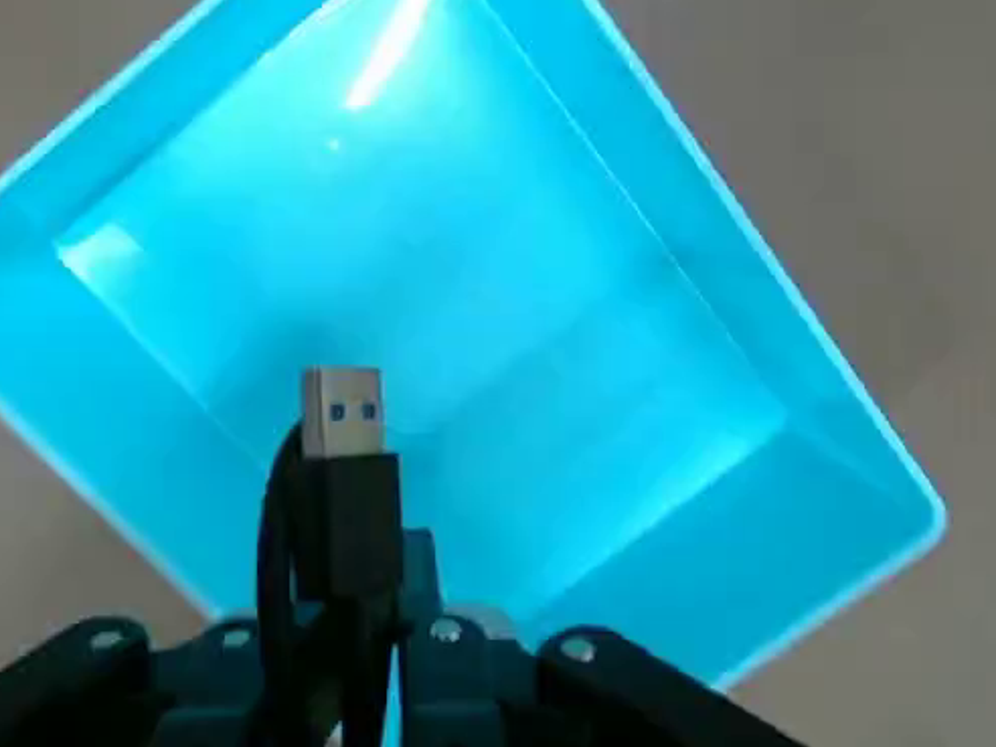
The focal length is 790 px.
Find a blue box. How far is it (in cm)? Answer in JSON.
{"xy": [401, 156], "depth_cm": 35.4}
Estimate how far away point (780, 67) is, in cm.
35.5
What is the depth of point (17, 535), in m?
0.382
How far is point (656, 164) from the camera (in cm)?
29.7
